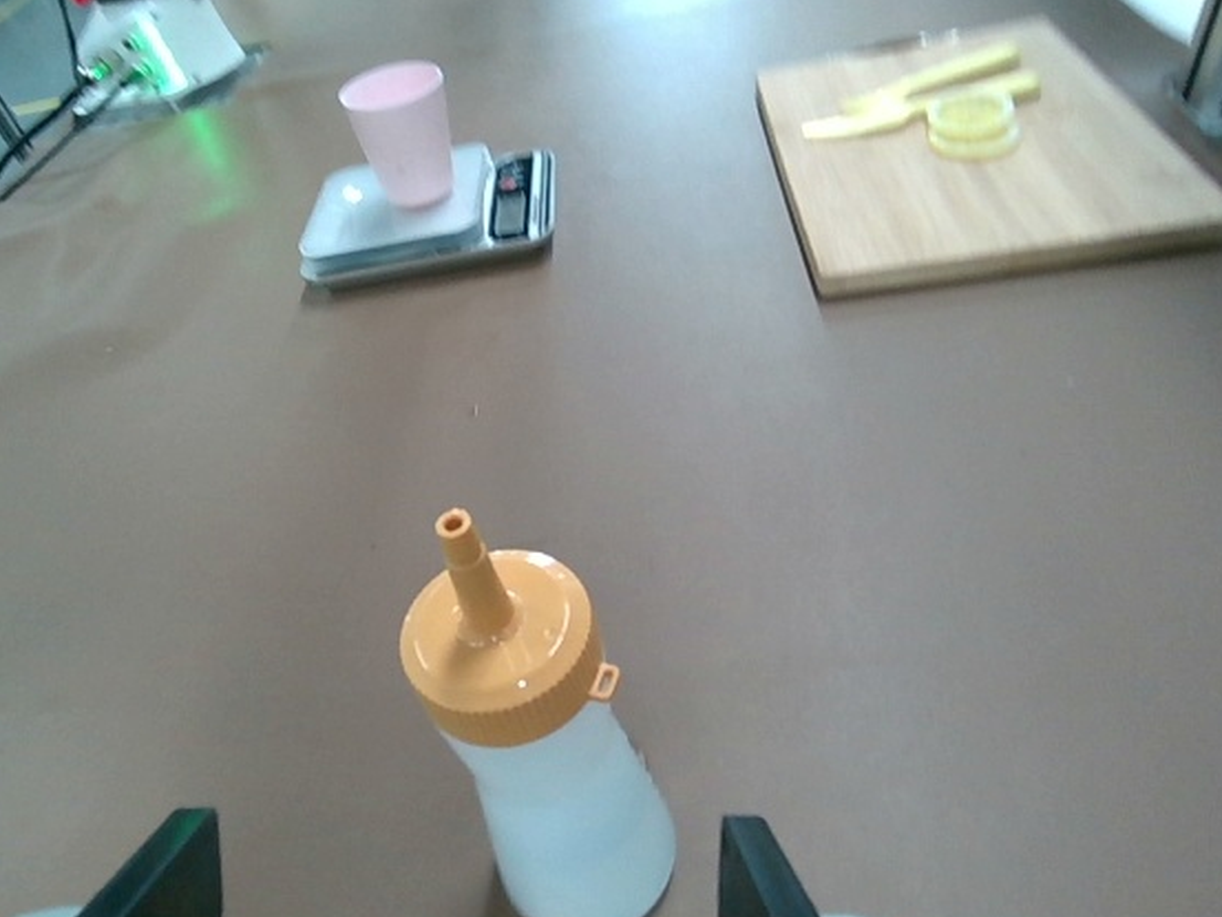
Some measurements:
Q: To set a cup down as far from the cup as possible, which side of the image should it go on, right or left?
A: right
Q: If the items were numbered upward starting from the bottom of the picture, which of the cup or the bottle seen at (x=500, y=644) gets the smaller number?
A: the bottle
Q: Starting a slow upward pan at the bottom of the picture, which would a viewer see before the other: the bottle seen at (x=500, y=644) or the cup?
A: the bottle
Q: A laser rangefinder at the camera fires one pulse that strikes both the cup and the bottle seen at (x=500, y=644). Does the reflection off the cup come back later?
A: yes
